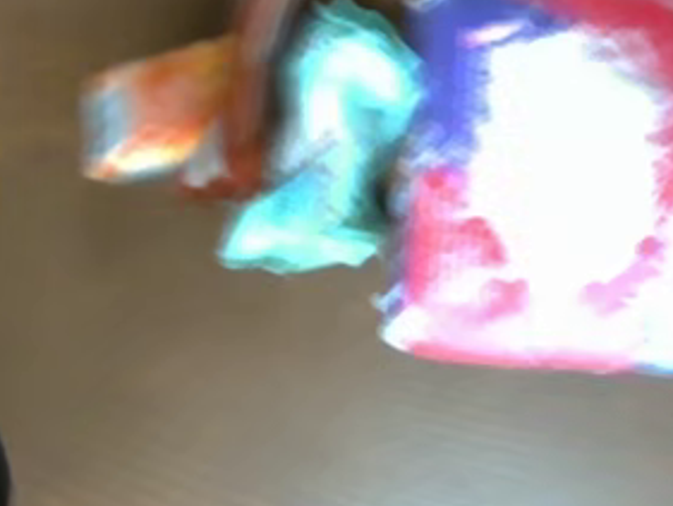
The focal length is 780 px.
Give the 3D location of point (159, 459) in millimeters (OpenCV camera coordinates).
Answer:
(-82, 96, 377)

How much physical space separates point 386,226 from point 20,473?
0.777ft

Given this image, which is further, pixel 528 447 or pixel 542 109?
pixel 528 447

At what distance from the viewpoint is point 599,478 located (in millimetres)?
292

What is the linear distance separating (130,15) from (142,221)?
0.367ft

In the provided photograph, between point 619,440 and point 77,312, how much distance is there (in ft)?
0.873

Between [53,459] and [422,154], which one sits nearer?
[422,154]

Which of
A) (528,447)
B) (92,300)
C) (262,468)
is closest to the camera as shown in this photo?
(528,447)

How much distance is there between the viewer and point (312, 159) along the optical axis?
12.27 inches

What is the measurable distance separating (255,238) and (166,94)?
0.273 feet

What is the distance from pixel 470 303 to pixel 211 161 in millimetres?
125

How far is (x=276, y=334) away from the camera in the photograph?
0.356 m

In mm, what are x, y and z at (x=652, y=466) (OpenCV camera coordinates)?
(115, 77, 284)

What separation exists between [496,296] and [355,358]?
3.78 inches

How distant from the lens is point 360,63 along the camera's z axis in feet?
0.992

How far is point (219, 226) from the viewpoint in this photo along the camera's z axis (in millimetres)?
373

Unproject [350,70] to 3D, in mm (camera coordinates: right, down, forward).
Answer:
(6, -72, 303)

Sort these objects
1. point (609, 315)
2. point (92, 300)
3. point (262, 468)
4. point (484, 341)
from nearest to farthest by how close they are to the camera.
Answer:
point (609, 315) → point (484, 341) → point (262, 468) → point (92, 300)

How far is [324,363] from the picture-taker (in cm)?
34.4

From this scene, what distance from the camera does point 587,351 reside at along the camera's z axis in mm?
247

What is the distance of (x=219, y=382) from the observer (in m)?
0.366

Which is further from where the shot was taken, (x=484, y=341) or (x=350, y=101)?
(x=350, y=101)

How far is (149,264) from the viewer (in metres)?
0.389
